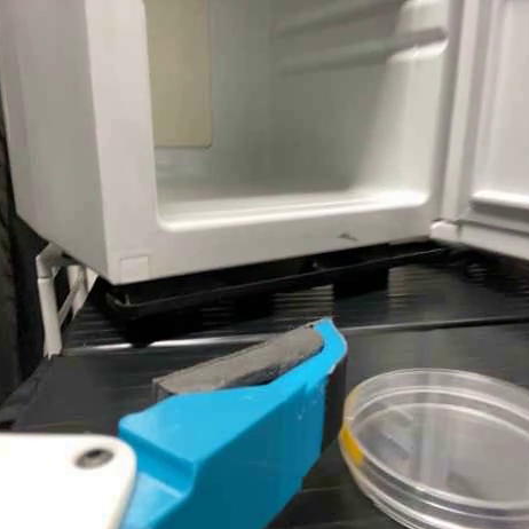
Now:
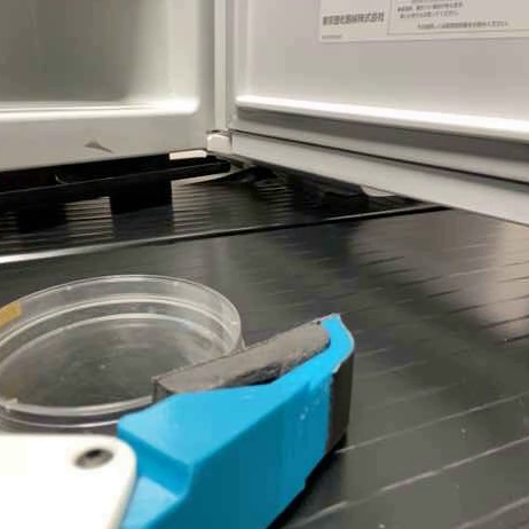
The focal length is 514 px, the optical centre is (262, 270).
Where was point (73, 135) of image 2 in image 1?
[331, 227]
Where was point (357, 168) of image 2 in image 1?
out of view
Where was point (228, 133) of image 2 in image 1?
[455, 222]
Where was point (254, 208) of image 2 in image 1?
[486, 296]
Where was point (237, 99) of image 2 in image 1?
[474, 195]
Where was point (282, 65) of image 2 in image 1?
out of view
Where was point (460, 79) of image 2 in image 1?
out of view
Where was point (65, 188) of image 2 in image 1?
[322, 271]
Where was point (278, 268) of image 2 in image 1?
out of view
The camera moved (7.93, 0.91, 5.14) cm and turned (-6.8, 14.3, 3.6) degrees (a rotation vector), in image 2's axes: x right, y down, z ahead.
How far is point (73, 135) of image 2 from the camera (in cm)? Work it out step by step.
Match in image 1: (331, 227)
Lens distortion: small
Without the rotation = (331, 227) rotated by (6.8, -14.3, -3.6) degrees = (197, 164)
Shift in x = 197 - 73 = 124 px
Pixels from centre = 197 - 262 = -65 px
Depth = (focal length · move right - pixels from centre · move ahead) / shift = (514 · 7.93 - (-65) · 5.14) / 124 = (4076.02 - (-334.1)) / 124 = 4410.12 / 124 = 35.6 cm
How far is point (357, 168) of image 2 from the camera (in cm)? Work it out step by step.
Match in image 1: out of view, so can't triangulate
Estimated depth ≈ 31.9 cm
